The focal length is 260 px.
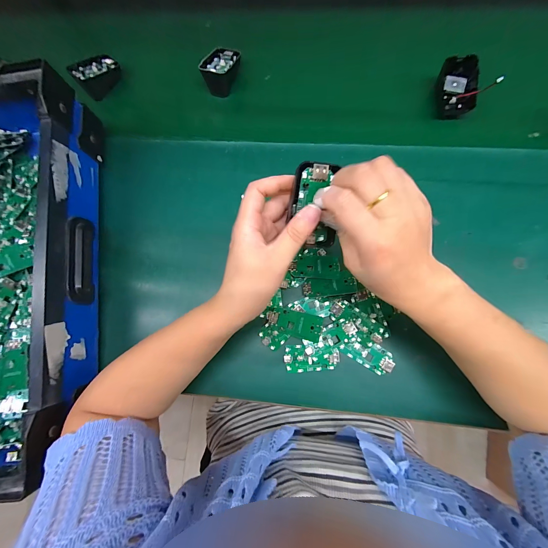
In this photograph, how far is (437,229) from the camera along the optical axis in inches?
13.19

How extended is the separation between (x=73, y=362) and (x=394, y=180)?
14.29 inches

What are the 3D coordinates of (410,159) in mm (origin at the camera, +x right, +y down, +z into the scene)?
(187, -156, 349)

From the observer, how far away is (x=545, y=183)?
12.97 inches

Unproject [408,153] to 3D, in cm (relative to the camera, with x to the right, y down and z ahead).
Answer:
(18.2, -16.4, 34.7)

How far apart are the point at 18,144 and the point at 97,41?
3.548ft

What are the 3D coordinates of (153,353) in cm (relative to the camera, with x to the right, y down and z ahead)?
(-10.7, 7.0, 22.6)

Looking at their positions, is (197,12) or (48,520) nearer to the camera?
(48,520)

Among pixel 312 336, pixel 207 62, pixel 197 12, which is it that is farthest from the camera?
pixel 197 12

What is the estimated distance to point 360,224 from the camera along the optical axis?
0.174m

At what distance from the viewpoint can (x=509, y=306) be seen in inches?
12.25

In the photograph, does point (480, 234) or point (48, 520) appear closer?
point (48, 520)

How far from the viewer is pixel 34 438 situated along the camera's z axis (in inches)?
9.09

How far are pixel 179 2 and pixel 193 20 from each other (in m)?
0.080

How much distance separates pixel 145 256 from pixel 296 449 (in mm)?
293

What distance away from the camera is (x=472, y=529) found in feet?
0.590

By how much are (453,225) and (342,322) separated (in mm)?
194

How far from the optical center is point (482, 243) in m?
0.321

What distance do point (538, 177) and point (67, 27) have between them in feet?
5.251

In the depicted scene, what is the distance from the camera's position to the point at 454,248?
332 millimetres

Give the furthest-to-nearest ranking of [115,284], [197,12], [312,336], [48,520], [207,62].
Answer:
1. [197,12]
2. [207,62]
3. [115,284]
4. [312,336]
5. [48,520]

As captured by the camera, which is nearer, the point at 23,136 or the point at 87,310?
the point at 87,310

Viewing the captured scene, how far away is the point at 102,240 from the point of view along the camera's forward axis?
34.9 cm
